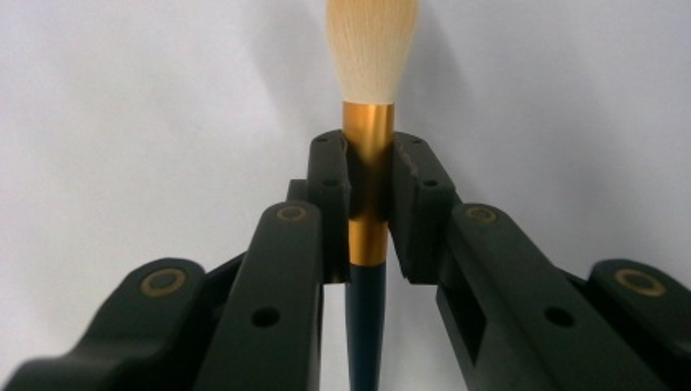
Can you measure the spot at 106,336 to the spot at 670,88?
[a] 17.9 centimetres
[b] 26.8 centimetres
a
Tell which is farther away: the spot at 198,245 or the spot at 106,336.
[a] the spot at 198,245
[b] the spot at 106,336
a
Tell me the distance from the camera to the spot at 670,88.
[a] 12.6 centimetres
[b] 4.0 centimetres
[c] 5.9 centimetres
[d] 8.6 centimetres
a
What's the depth to the spot at 331,298?
[a] 31.3 centimetres
[b] 15.4 centimetres
b
How long would a straight line from the spot at 331,298 to the spot at 214,116 be?
[a] 43.1 centimetres
[b] 9.0 centimetres
[c] 94.4 centimetres
[d] 19.7 centimetres
b
Please tell me the depth of the spot at 240,103 as seen from the camera.
[a] 19.5 centimetres
[b] 13.5 centimetres
b
Find the depth of the spot at 214,116.
[a] 13.6 centimetres
[b] 5.8 centimetres
[c] 8.9 centimetres
a
For this image, is the spot at 545,23 less than 30 centimetres away from the camera?
[a] No
[b] Yes
b
